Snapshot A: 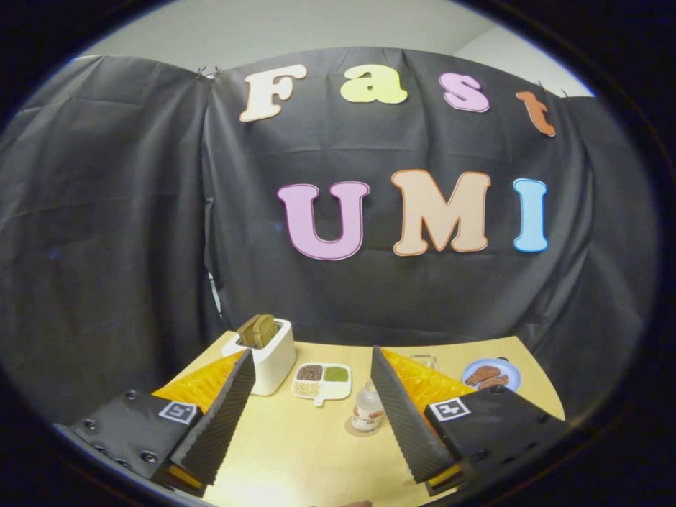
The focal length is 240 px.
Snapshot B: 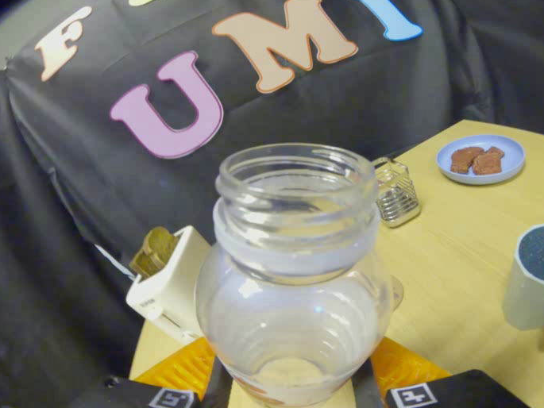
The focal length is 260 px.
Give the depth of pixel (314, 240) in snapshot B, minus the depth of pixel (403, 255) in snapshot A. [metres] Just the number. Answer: -0.695
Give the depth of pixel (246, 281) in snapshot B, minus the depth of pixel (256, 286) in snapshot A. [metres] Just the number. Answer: -0.783
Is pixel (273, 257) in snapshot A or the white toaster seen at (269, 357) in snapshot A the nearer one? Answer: white toaster seen at (269, 357) in snapshot A
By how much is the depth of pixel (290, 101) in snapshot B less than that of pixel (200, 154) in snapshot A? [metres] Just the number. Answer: 0.129
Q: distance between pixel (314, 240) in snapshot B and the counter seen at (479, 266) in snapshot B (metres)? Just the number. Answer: 0.341
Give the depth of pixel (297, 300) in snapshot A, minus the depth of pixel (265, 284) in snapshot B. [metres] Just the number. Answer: 0.778
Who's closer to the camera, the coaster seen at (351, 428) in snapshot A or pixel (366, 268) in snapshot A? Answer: coaster seen at (351, 428) in snapshot A
